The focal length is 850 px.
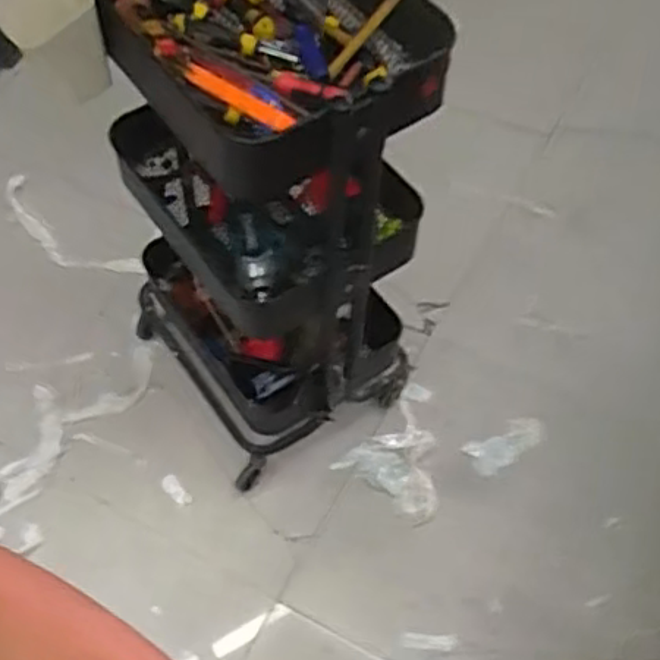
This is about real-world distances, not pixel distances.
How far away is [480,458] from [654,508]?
0.972 feet

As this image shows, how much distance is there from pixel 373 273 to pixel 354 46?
12.41 inches

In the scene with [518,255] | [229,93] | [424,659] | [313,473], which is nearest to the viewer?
[229,93]

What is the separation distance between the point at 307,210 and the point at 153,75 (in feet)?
1.156

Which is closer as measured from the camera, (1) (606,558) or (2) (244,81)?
(2) (244,81)

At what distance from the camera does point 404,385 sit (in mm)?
1574

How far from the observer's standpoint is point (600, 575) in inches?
55.49

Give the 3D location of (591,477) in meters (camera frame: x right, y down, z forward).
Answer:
(0.454, 0.259, 1.504)

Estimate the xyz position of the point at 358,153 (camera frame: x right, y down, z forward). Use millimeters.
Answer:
(30, -193, 973)

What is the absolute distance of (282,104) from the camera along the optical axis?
95.1cm

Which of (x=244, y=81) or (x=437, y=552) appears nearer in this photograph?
(x=244, y=81)

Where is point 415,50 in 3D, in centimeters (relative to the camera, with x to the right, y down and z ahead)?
(10.0, -33.2, 107.3)

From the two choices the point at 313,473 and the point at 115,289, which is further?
the point at 115,289

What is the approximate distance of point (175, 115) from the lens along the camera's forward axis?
3.231 ft

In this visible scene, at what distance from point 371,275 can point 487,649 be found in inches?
25.05

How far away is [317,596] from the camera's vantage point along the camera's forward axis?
1411 millimetres

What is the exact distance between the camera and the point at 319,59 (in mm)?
1024

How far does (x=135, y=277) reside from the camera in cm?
174.5

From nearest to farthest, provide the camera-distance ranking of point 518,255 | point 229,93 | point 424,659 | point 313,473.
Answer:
point 229,93
point 424,659
point 313,473
point 518,255

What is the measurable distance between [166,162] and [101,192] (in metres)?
0.517

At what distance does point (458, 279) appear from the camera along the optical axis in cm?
168.1

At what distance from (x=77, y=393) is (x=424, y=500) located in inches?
29.43

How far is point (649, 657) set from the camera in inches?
52.13
